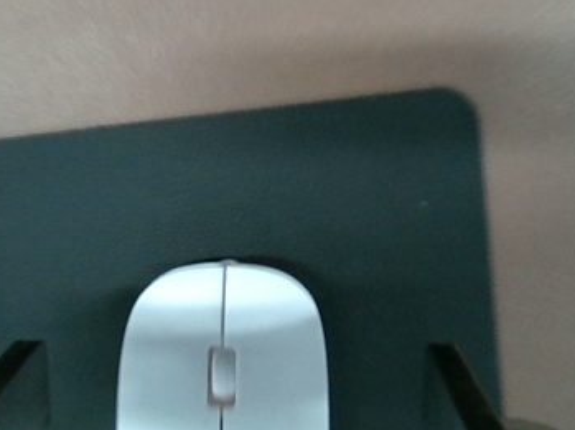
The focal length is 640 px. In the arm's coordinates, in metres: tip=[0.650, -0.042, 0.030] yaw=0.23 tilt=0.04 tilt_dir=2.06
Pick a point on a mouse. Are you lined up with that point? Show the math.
Mouse: at (224, 369)
Going straight down, the gripper lands at: (235, 376)
Error right in the picture ≈ -0.003 m
Error up in the picture ≈ 0.002 m
Picture right, in the arm's axes = (cos(yaw), sin(yaw)) = (cos(0.23), sin(0.23)) = (0.974, 0.228)
Picture up, in the arm's axes = (-sin(yaw), cos(yaw)) = (-0.228, 0.974)
Move = error right × picture right + error up × picture up = -0.003 × (0.974, 0.228) + 0.002 × (-0.228, 0.974) = (-0.003, 0.001) m
Target = tip + move = (0.650, -0.042) + (-0.003, 0.001) = (0.647, -0.041) m
Length of the move = √((-0.003)² + 0.001²) = 0.003 m
Lined up (within 0.02 m)? 0.003 < 0.02, so yes
